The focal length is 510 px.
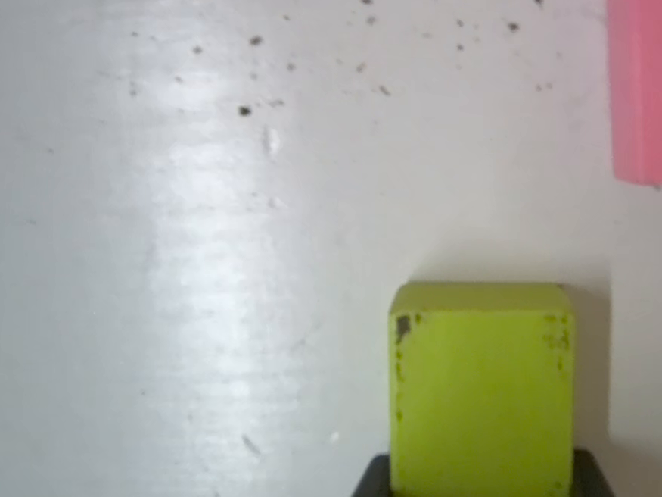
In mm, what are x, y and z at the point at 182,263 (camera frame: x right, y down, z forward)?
(-25, 2, 103)

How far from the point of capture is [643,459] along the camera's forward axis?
0.090m

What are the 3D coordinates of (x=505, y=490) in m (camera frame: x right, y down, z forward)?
(0.028, 0.036, 0.080)

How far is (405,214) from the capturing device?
91 millimetres

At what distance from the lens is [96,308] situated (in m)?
0.109

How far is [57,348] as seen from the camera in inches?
4.43

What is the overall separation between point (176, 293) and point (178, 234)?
1.0 cm

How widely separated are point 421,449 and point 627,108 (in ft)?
0.198

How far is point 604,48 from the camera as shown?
7.6cm

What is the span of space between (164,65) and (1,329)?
5.6 cm

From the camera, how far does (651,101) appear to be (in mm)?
66

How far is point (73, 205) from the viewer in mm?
106

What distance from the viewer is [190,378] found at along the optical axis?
10.8cm

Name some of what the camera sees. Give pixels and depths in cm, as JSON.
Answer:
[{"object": "lime block", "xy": [481, 382], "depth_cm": 7.8}]

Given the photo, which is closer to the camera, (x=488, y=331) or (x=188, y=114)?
(x=488, y=331)

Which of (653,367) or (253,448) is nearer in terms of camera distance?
(653,367)

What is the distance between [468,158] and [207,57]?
0.048 meters
